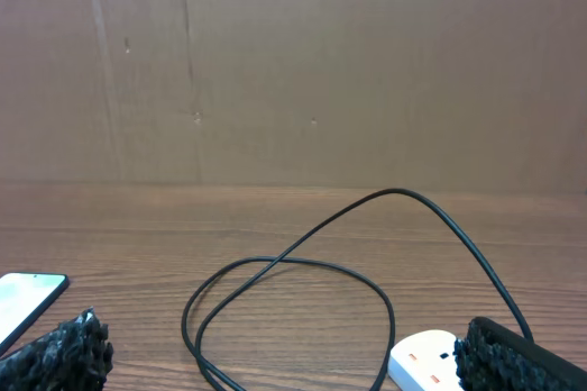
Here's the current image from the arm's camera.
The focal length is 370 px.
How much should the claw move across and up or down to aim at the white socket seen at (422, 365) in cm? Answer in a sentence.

Getting the TCP in line with the white socket seen at (422, 365) takes 10.0 centimeters right and 15.7 centimeters down.

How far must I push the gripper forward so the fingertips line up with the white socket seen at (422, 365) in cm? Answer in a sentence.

The gripper's remaining advance to be level with the white socket seen at (422, 365) is 12.7 centimeters.

